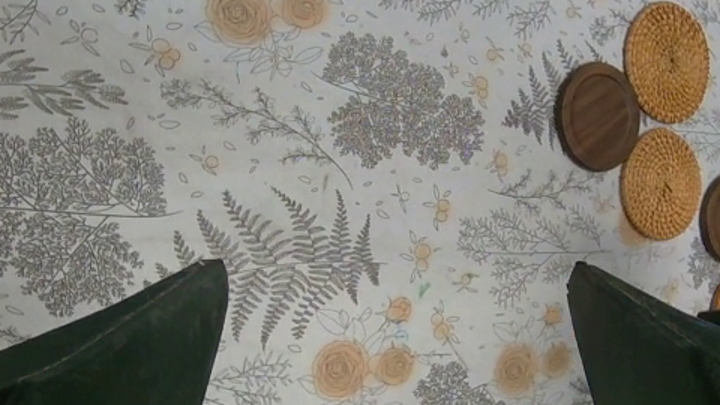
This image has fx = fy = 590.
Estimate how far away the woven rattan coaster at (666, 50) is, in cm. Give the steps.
Actual span ≈ 10.7 cm
Edges: (666, 2), (666, 122)
Apparent span = 122 − 2 = 120 px
Depth = focal length × actual span ÷ apparent span = 590 × 10.7 ÷ 120 = 52.6 cm
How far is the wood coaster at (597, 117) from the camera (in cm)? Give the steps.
Actual span ≈ 8.7 cm
Edges: (598, 63), (598, 170)
Apparent span = 170 − 63 = 107 px
Depth = focal length × actual span ÷ apparent span = 590 × 8.7 ÷ 107 = 48.0 cm
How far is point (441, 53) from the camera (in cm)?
42.2
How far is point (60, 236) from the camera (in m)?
0.319
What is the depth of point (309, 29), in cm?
37.8
